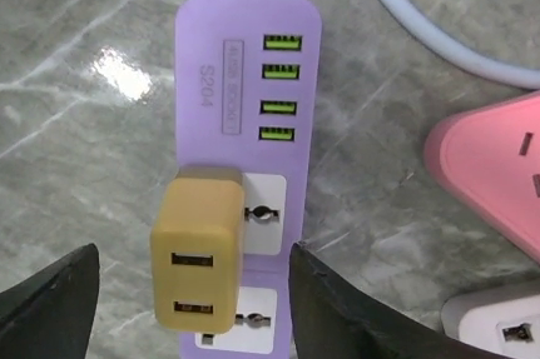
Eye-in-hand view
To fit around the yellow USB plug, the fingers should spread 3 cm.
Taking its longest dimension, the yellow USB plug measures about 6 cm.
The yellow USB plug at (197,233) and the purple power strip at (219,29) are 7 cm apart.
